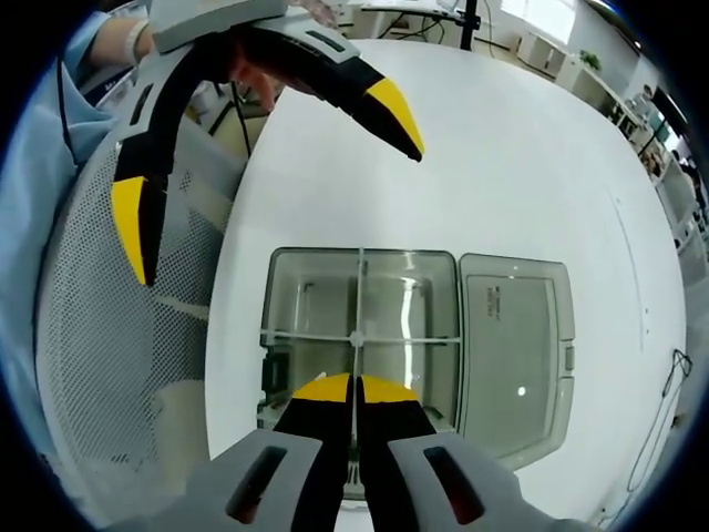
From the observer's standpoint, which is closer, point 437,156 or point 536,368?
point 536,368

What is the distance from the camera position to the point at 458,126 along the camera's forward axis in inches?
9.26

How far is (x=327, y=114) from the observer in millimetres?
253

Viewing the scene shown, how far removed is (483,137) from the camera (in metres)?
0.23

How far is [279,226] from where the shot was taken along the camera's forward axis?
202 millimetres

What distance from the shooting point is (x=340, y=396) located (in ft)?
0.28

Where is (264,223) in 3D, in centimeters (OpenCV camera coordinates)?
(-8.5, -4.5, 20.4)

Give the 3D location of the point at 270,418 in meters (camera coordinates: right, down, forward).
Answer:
(-0.050, 0.087, 0.112)

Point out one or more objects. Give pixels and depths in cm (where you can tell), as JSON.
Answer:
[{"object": "clear divider", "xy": [358, 298]}, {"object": "open plastic box", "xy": [291, 292], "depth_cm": 17.9}]

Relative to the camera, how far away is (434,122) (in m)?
0.24

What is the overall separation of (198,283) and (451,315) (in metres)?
0.24

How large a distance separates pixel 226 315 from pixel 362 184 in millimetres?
171

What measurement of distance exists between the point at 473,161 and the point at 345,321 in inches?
8.48

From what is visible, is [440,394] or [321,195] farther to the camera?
[321,195]

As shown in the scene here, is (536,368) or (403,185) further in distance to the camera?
(403,185)

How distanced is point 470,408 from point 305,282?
0.504ft

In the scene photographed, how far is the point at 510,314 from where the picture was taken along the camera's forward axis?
139 millimetres

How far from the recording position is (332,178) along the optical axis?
21.5cm
